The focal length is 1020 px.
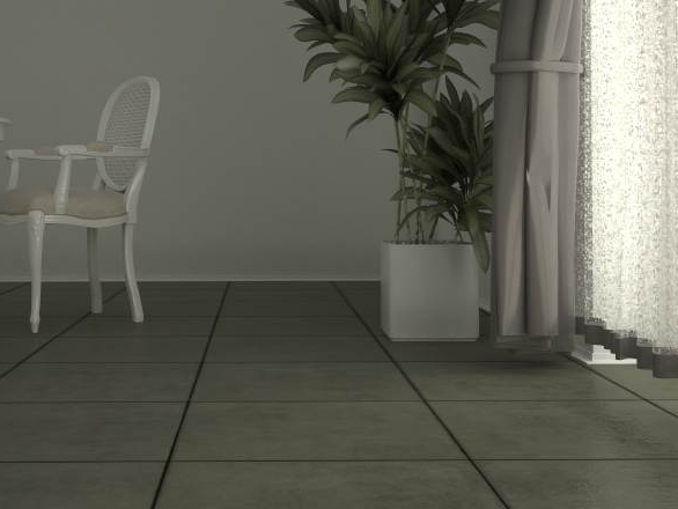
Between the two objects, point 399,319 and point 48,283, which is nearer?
point 399,319

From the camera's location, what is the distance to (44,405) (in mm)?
2621

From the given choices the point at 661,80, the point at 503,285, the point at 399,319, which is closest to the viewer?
the point at 661,80

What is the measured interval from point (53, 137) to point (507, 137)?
376cm

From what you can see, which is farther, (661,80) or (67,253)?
(67,253)

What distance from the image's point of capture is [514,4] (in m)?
3.00

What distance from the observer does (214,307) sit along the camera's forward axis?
15.9 ft

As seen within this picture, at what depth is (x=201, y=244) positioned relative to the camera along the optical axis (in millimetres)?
6224

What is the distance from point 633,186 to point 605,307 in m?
0.40

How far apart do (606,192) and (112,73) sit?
3.92 meters

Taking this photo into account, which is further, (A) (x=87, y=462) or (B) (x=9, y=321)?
(B) (x=9, y=321)

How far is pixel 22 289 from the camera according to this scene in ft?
18.5

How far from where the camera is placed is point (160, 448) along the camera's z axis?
2208 millimetres

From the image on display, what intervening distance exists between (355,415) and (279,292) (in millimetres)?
3053

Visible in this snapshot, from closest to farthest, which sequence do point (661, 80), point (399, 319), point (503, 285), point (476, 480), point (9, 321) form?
point (476, 480) < point (661, 80) < point (503, 285) < point (399, 319) < point (9, 321)

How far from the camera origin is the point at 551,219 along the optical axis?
3125 mm

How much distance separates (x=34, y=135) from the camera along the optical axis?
6.10 meters

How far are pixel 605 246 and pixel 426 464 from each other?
1.15 meters

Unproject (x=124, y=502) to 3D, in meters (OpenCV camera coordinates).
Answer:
(-0.38, 0.44, 1.83)

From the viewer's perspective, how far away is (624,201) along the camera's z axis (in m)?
2.88

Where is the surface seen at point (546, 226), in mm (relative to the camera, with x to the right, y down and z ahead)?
(622, -87, 3119)

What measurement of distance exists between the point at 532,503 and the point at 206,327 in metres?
2.42

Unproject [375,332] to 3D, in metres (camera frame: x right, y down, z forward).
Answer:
(0.14, 0.30, 4.02)
